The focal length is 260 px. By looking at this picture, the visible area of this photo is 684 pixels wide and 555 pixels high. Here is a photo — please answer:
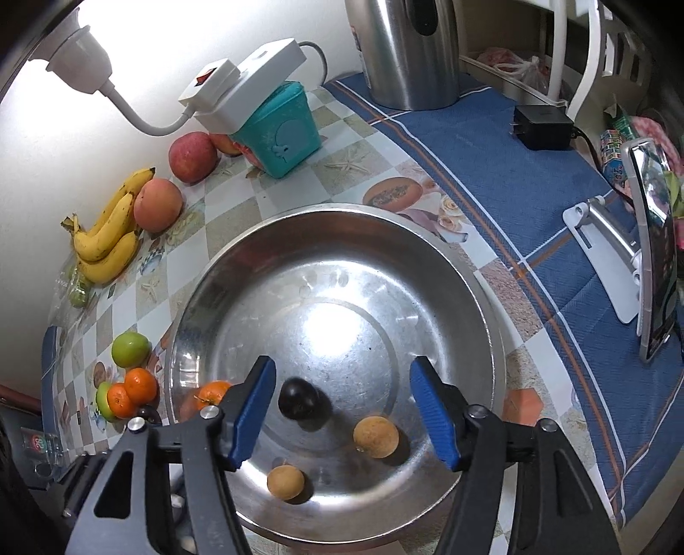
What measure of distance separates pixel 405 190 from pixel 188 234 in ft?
0.796

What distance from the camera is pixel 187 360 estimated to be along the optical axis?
18.1 centimetres

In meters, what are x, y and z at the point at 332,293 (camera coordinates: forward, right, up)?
(0.192, -0.006, 0.000)

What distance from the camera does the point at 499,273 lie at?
163mm

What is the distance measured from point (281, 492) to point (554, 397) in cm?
18.9

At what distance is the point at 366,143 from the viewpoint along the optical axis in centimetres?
24.4

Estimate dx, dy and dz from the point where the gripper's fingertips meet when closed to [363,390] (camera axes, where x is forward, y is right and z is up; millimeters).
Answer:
(33, 14, -27)

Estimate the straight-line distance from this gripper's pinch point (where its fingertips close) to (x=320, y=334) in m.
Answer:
0.057

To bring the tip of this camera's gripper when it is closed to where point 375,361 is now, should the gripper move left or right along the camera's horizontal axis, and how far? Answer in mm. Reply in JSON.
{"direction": "right", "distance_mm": 22}

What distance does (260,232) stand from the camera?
0.628ft

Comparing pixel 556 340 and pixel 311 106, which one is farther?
pixel 311 106

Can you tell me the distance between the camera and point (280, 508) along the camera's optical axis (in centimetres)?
13.1

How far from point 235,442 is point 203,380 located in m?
0.147

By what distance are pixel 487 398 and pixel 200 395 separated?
0.612 ft

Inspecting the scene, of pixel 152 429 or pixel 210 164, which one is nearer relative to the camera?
pixel 152 429

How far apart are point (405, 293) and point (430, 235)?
4.4 cm

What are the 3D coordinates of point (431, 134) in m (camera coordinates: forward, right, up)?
(0.229, 0.096, 0.169)

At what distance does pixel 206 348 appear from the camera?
7.66 inches

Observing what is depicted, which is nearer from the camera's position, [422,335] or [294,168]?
[422,335]

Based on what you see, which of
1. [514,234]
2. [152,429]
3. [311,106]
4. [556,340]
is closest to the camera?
[152,429]

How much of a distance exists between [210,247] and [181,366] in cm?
12.6

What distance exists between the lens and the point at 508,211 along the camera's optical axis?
0.178 m

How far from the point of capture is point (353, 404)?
160 mm

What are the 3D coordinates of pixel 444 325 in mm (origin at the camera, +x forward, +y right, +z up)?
(156, 66, -20)

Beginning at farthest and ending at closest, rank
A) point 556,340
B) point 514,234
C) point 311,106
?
point 311,106 → point 514,234 → point 556,340

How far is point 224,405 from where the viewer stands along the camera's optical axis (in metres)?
0.078

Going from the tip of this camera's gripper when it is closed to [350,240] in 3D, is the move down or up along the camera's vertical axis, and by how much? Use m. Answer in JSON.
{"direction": "up", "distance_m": 0.075}
